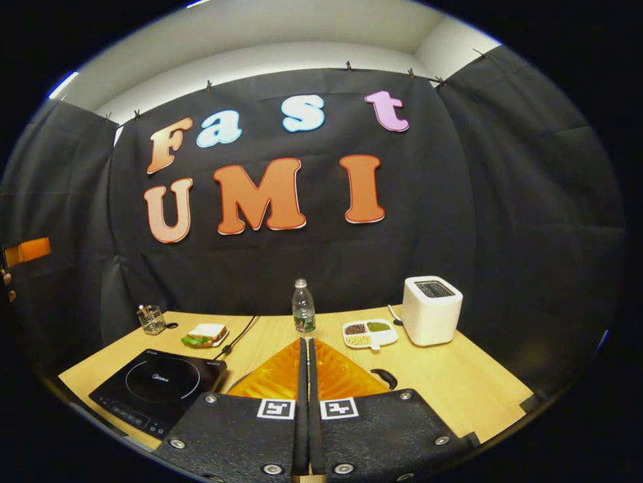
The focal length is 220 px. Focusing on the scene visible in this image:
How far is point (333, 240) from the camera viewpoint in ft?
2.738

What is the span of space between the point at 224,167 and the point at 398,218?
2.507 ft

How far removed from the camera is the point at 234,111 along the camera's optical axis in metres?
0.790

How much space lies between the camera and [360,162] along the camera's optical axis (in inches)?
31.91

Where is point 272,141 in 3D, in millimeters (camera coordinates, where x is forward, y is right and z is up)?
(793, -197, 478)

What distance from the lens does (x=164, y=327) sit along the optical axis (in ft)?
1.939

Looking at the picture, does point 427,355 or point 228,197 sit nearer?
point 427,355

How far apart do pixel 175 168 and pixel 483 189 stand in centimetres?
140.8

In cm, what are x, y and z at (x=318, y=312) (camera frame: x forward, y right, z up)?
(85.1, -0.9, -33.7)

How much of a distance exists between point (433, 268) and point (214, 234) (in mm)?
952

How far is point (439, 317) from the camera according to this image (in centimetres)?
43.4

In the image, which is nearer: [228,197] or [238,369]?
[238,369]

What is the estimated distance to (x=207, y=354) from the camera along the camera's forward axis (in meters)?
0.469

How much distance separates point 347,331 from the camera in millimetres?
570

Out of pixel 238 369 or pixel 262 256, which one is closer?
pixel 238 369

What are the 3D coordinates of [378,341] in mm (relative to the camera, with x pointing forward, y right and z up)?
(494, 155, -295)

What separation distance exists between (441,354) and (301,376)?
484 millimetres

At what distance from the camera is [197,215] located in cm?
80.1

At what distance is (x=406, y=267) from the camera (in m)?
0.852

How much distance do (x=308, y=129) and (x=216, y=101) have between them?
1.817 ft

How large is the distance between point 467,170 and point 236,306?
1.283m
